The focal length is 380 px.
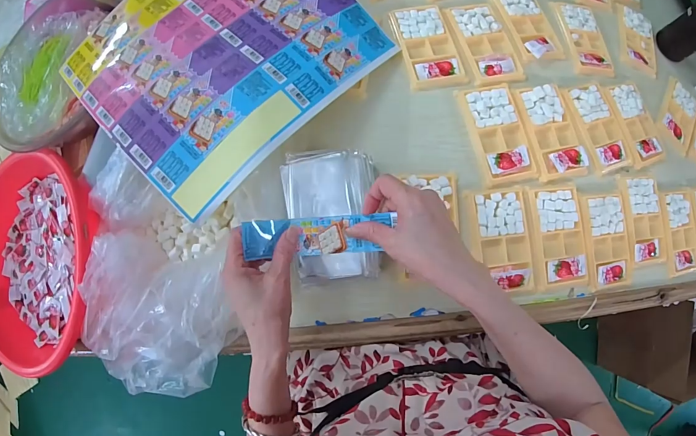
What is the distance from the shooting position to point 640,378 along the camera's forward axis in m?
0.75

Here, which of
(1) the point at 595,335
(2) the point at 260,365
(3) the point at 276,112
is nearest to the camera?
(2) the point at 260,365

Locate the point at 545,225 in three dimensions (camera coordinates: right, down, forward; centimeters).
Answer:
(25.3, 0.3, 44.0)

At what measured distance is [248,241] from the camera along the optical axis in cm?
34.8

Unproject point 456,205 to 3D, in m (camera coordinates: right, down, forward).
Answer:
(0.132, -0.017, 0.454)

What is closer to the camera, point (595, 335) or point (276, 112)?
point (276, 112)

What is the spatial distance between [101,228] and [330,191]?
295 millimetres

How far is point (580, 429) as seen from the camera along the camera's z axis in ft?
0.69

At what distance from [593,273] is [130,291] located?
1.906 feet

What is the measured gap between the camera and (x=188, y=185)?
1.267ft

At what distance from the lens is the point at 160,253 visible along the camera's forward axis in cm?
43.4

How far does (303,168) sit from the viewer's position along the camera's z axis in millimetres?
397

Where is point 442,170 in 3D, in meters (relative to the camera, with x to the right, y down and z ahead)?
(0.117, -0.062, 0.465)

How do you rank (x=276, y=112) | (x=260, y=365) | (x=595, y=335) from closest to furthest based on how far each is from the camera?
(x=260, y=365) < (x=276, y=112) < (x=595, y=335)

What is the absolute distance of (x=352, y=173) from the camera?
0.39 meters

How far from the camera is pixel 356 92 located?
0.48 meters

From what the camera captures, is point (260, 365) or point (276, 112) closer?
point (260, 365)

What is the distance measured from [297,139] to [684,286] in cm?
61.5

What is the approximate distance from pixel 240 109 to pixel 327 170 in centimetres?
12.1

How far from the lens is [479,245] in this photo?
1.462ft

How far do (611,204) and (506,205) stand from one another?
0.545ft

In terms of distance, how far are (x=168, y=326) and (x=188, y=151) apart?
19.1 cm
